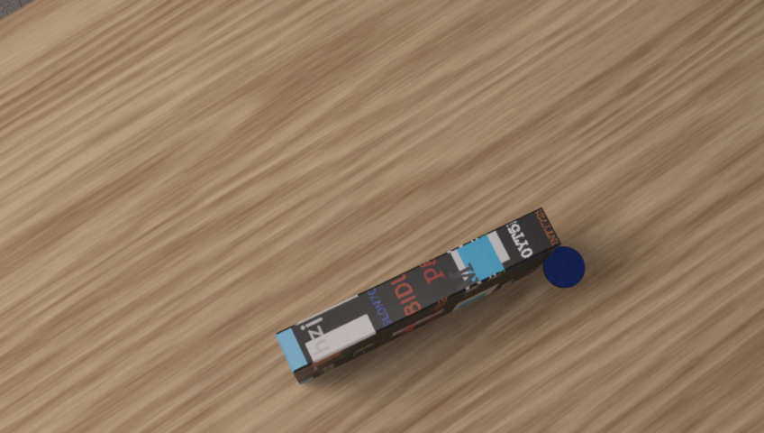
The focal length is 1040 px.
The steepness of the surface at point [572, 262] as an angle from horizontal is 0 degrees.
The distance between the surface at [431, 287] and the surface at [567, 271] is 10 cm.
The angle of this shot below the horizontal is 77 degrees.
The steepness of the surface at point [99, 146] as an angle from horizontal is 0 degrees.
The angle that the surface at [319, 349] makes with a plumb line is 90 degrees.
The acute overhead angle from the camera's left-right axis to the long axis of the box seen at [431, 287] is 26 degrees.
